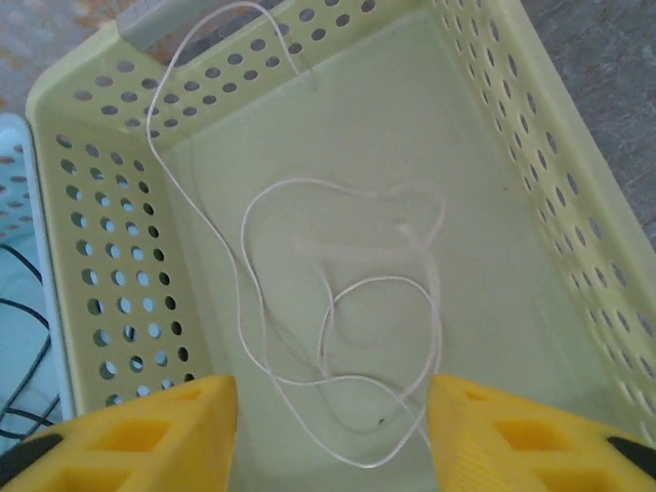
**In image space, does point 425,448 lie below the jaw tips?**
yes

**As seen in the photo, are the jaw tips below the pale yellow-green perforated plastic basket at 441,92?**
yes

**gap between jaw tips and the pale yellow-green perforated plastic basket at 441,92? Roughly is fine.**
17 centimeters

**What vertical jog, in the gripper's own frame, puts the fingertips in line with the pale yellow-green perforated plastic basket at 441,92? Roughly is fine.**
up 5 centimeters

